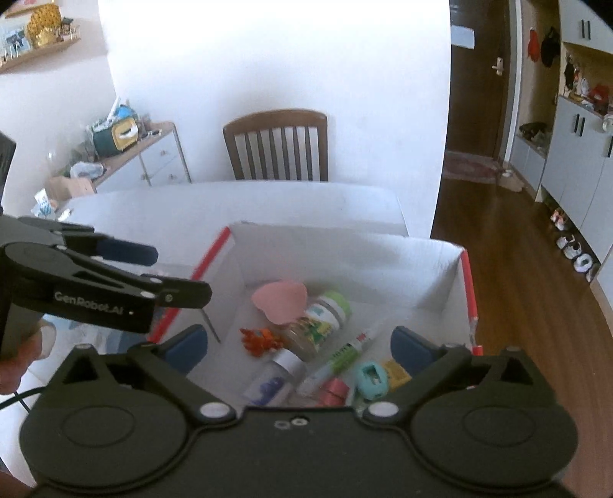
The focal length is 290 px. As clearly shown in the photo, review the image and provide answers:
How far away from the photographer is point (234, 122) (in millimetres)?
1097

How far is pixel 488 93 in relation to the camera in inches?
75.74

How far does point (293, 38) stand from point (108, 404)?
1.257 m

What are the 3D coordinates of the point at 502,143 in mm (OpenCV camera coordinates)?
(2015, -1200, 2147)

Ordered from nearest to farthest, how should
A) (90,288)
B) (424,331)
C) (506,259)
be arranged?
(90,288) < (424,331) < (506,259)

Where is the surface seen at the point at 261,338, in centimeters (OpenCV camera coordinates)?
(-4.6, 8.8, 32.6)

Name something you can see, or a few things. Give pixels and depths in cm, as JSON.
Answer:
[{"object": "cluttered sideboard", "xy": [127, 153], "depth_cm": 102.8}, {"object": "sharpener", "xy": [369, 377], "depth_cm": 25.1}]

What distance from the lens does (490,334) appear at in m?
1.079

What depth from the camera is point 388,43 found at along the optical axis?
831mm

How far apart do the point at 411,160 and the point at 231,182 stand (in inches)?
34.44

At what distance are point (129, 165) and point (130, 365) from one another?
1.195 meters

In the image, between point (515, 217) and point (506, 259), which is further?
point (515, 217)

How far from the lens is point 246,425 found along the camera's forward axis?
52 mm

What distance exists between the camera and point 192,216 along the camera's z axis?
1.902 feet

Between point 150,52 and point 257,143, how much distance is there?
76.0 centimetres

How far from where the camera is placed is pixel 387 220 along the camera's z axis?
19.58 inches

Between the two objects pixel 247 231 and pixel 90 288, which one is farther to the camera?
pixel 247 231

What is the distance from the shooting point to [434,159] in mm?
1132
